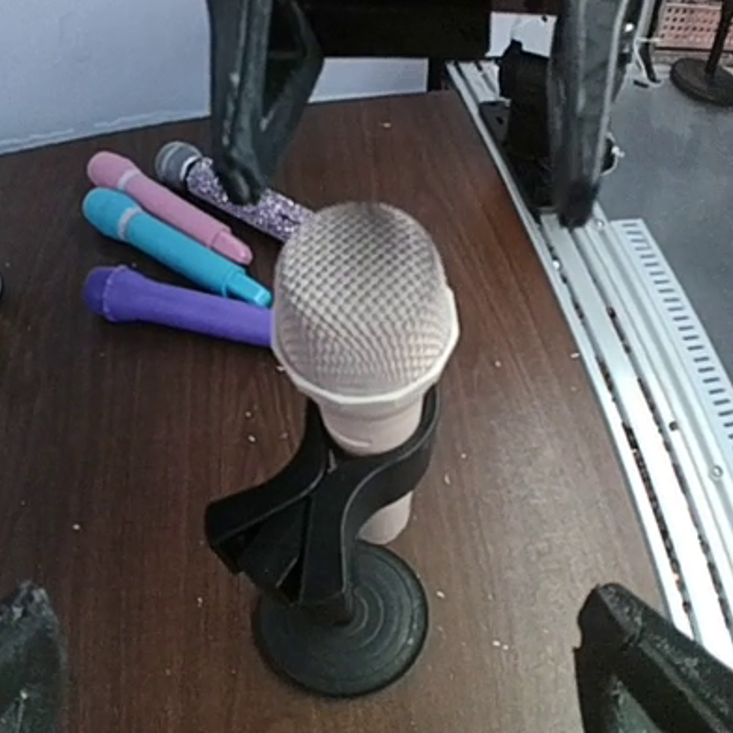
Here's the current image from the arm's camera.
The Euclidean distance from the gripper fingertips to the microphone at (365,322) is 6.9cm.
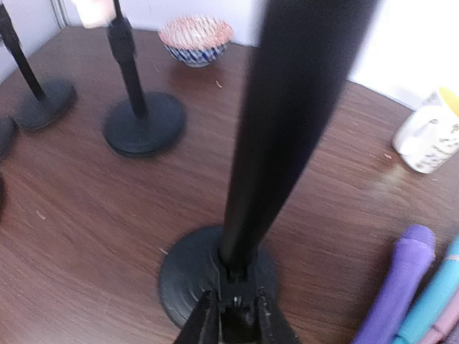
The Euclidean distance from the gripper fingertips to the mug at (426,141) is 32.9cm.
